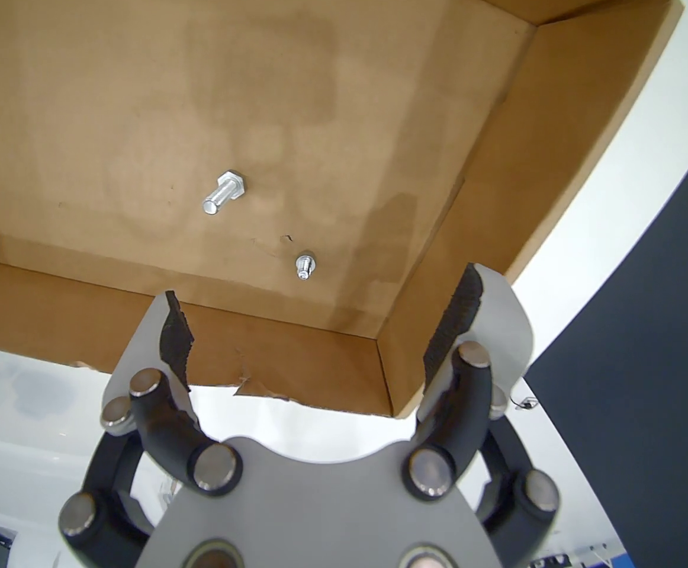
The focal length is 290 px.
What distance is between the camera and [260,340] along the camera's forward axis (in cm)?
18.8

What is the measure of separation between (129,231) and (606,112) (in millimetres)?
227

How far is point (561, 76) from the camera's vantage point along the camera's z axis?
103 mm

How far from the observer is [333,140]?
0.142 m

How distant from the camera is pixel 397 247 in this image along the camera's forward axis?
17.8 centimetres

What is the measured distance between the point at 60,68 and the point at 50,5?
2.6 cm

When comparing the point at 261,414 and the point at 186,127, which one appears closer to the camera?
the point at 186,127

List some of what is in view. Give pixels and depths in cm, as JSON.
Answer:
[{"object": "small bolt", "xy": [304, 265], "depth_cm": 17.0}, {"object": "large hex bolt", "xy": [224, 192], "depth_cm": 13.2}]

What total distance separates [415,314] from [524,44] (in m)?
0.144

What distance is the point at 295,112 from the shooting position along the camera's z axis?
0.436 feet

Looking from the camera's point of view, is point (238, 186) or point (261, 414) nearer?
point (238, 186)

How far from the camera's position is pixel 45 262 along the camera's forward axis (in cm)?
16.7

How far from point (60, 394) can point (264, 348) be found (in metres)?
0.240

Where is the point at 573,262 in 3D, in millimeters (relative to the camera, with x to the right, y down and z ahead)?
(157, -14, 197)

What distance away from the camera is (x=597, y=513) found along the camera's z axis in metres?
3.259

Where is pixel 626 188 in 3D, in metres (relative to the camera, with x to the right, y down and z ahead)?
(0.171, -0.058, 0.168)

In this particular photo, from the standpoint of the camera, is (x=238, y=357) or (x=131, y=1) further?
(x=238, y=357)

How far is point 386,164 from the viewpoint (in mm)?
150
